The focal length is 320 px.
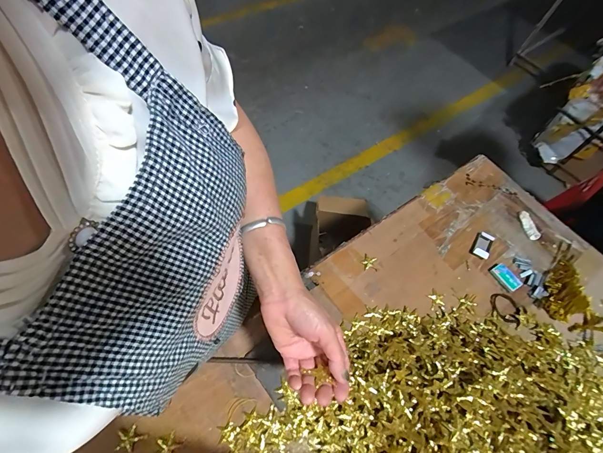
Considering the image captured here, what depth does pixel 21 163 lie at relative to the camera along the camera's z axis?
155 mm

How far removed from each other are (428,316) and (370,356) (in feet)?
0.48

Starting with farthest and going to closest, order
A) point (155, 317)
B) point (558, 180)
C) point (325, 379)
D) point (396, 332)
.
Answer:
1. point (558, 180)
2. point (396, 332)
3. point (325, 379)
4. point (155, 317)

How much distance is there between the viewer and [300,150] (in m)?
1.88

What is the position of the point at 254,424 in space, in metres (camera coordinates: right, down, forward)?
(-0.069, 0.291, 0.465)

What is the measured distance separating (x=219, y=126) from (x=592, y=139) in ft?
6.13

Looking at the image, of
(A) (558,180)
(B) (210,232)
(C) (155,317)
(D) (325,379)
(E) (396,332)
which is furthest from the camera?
(A) (558,180)

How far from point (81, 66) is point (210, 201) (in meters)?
0.10

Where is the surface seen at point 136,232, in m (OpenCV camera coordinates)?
(-0.099, 0.004, 0.191)

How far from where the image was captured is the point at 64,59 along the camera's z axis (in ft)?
0.54

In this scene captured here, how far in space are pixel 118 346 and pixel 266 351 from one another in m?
0.34

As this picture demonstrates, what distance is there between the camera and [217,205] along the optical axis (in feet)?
0.79

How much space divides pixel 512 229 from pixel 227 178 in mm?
659

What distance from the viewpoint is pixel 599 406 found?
505mm

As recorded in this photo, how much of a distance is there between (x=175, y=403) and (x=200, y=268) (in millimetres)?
357

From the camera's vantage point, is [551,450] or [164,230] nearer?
[164,230]

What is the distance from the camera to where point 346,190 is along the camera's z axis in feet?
5.50

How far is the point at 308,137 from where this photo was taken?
1.89m

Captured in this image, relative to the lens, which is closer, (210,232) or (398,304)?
(210,232)

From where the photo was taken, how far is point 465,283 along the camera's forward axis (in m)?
0.60

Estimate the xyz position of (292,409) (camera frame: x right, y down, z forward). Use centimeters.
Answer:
(-1.3, 27.3, 47.3)

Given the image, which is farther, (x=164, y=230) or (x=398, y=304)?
(x=398, y=304)

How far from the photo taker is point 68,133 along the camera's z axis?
6.60 inches
